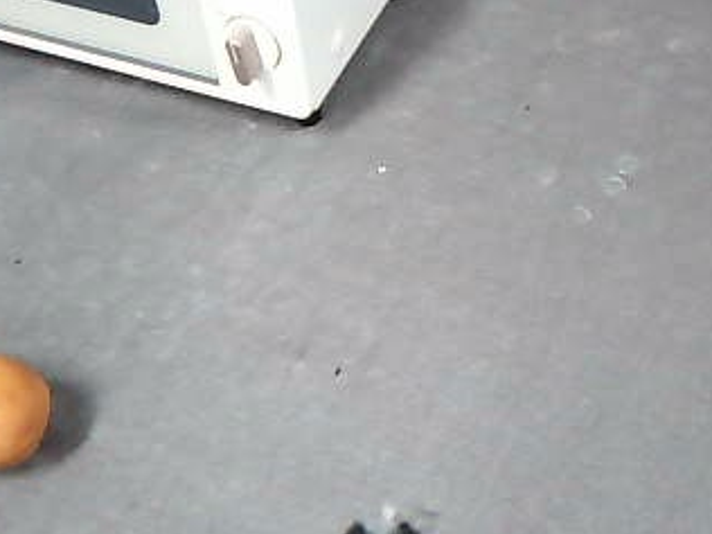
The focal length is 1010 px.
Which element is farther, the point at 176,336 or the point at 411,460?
the point at 176,336

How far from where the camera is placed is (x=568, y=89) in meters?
0.698

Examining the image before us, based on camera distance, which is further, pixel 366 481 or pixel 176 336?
pixel 176 336

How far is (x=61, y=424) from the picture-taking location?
55.3 centimetres

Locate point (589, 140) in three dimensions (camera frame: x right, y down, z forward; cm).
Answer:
(15.1, -8.2, 66.4)

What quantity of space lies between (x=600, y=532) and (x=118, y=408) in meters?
0.266

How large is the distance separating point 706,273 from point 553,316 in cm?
9.5

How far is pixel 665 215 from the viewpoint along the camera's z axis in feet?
2.032

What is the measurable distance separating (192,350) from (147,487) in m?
0.088

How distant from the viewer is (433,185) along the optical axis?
649 mm

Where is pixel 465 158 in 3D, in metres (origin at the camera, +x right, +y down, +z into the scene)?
(0.071, -0.070, 0.663)

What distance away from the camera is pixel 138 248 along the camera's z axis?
632mm

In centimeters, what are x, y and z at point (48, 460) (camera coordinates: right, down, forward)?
(-16.3, 10.3, 53.9)

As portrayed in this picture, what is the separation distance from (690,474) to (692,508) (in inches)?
0.75

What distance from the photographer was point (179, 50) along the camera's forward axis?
660 millimetres

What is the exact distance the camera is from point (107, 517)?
1.692 ft

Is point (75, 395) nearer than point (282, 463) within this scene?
No

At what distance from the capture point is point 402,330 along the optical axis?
579 mm

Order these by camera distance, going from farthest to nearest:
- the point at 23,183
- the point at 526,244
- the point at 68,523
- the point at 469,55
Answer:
1. the point at 469,55
2. the point at 23,183
3. the point at 526,244
4. the point at 68,523

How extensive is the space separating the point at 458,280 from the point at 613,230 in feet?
0.333

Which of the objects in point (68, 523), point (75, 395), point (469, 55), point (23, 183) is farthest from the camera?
point (469, 55)

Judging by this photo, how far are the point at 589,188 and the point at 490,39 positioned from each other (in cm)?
15.8

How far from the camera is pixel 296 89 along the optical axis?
2.102ft
